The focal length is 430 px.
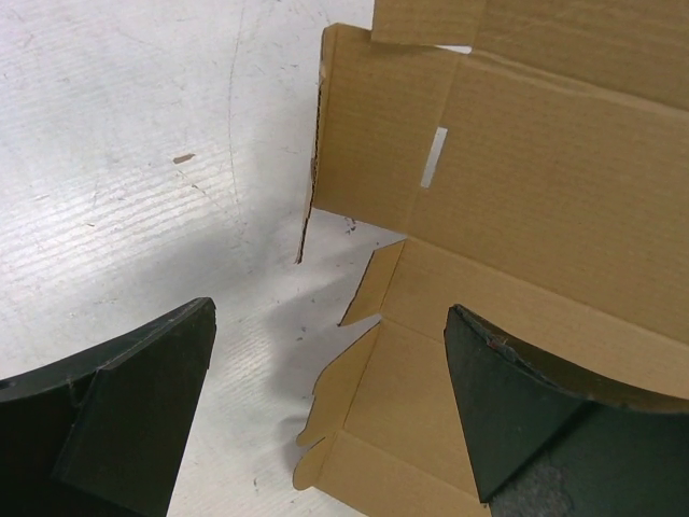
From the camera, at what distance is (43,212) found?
0.736 ft

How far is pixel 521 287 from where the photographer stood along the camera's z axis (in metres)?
0.200

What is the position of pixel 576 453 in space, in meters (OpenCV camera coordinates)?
(0.036, 0.029, 0.064)

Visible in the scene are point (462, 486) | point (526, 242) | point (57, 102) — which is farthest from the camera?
point (462, 486)

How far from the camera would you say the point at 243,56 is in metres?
0.254

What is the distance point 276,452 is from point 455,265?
0.174 metres

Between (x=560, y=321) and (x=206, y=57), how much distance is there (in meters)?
0.241

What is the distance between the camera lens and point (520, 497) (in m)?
0.085

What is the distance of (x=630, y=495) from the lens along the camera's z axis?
57 millimetres

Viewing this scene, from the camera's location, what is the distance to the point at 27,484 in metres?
0.065

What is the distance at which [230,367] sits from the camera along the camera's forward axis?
264 mm

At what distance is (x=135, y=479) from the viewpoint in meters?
0.095

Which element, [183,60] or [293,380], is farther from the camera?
[293,380]

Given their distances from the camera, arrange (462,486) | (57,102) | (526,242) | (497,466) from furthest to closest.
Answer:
(462,486), (57,102), (526,242), (497,466)

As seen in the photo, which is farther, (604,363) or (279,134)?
(279,134)

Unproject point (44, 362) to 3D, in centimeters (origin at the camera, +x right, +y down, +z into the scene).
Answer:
(-16.3, 5.4, 22.9)

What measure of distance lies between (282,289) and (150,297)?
0.257 feet

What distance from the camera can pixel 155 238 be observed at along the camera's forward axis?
244 mm

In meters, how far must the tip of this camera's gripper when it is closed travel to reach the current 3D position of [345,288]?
0.137

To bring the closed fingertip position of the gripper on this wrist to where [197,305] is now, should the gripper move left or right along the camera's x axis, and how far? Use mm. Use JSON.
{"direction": "left", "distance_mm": 42}

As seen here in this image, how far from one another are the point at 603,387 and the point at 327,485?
26.0 cm

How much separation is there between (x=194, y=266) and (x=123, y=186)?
0.059 m

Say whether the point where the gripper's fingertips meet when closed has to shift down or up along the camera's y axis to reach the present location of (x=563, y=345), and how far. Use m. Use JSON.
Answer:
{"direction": "down", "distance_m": 0.022}

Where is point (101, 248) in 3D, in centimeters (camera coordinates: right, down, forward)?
(-13.5, -0.8, 23.5)

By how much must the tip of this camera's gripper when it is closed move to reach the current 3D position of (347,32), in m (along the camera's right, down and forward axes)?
(0.007, -0.104, 0.010)

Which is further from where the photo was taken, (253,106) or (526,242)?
(253,106)

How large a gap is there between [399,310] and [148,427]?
0.153m
